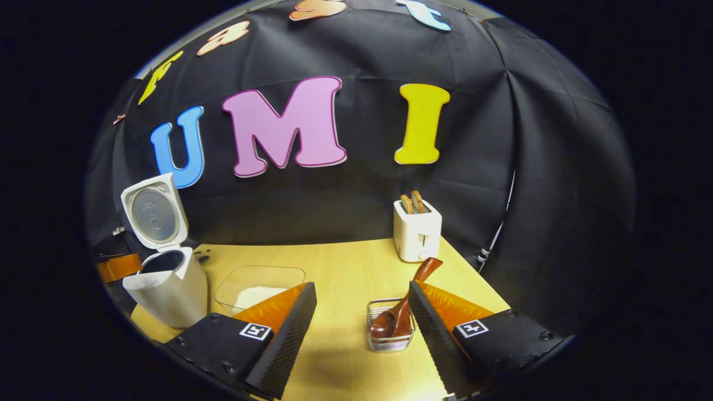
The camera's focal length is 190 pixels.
Can you tell how far pixel (371, 80) is from the camera? Tell me briefly.
16.9 inches, roughly.
Report the depth value at pixel (209, 154). Tell me briefly.
Close to 17.9 inches.
Pixel (314, 174) — depth? Answer in a sentence.
I'd say 21.9 inches.
